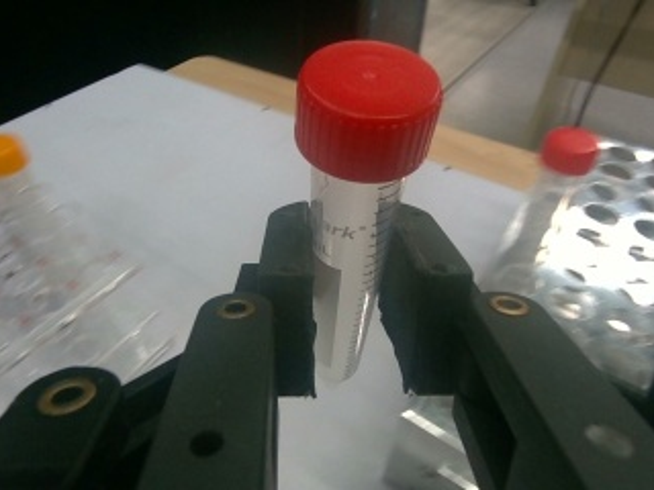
the camera and the spot at (299, 468) more than 10cm apart? Answer yes or no.
Yes

Camera distance of the spot at (628, 156)?
Around 27.8cm

Quick sanity check: the spot at (370, 274) more than 4.7cm out from the camera? Answer yes or no.
Yes

What is the range offset of the spot at (201, 301) behind the spot at (250, 311)?
Around 21.1cm

Depth comparison between the red-capped tube located at (356, 192) and the spot at (536, 223): which is farther?
The spot at (536, 223)

